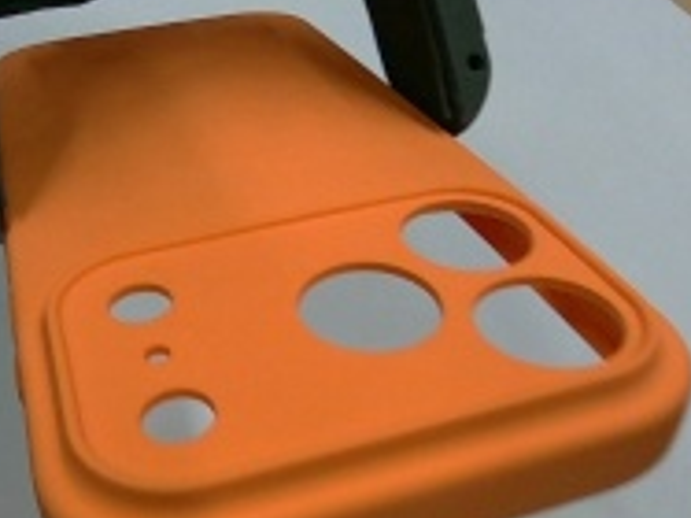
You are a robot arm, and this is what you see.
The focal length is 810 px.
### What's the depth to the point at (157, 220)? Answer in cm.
Approx. 9.5 centimetres.

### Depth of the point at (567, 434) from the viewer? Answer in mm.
Approx. 69 millimetres.

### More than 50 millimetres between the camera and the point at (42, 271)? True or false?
True.

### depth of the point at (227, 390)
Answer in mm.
Approx. 70 millimetres.

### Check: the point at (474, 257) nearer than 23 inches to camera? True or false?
True.

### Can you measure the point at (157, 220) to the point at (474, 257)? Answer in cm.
Approx. 26.0 centimetres.

